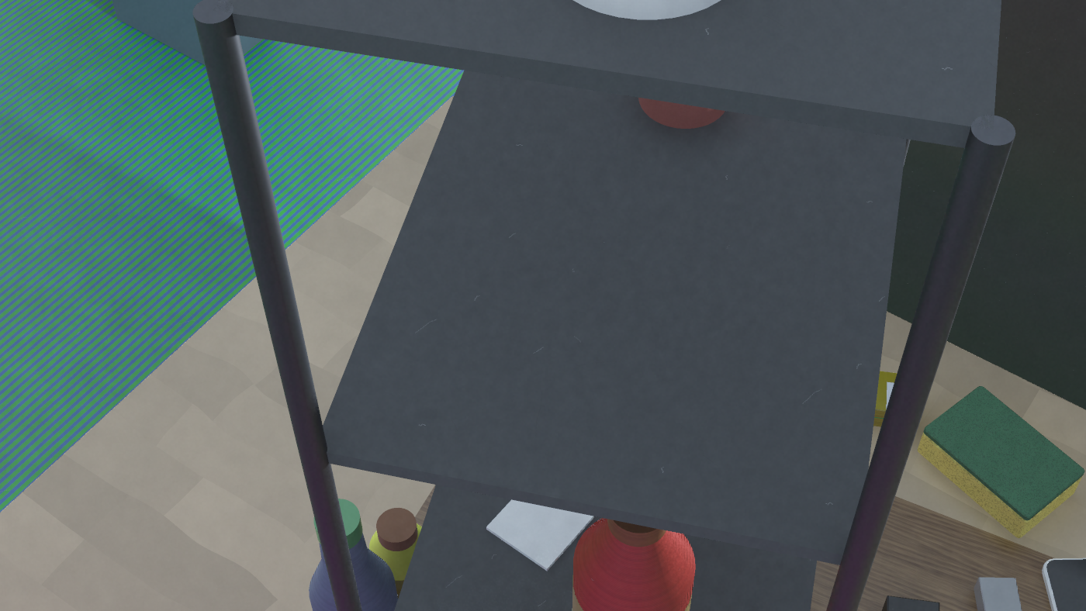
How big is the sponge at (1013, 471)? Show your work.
Physical span ≈ 11.7 cm
Edge pixels: (944, 411), (1056, 508)
Span in pixels = √((1056 − 944)² + (508 − 411)²) = 148 px
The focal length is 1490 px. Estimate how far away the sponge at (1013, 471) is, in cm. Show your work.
Distance from the camera = focal length × physical span ÷ span in pixels = 1490 × 11.7 ÷ 148 = 117.8 cm
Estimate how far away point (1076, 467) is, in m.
1.22
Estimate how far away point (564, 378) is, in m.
0.69
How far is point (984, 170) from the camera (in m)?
0.44
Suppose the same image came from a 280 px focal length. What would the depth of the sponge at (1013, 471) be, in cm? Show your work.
Distance from the camera = focal length × physical span ÷ span in pixels = 280 × 11.7 ÷ 148 = 22.1 cm
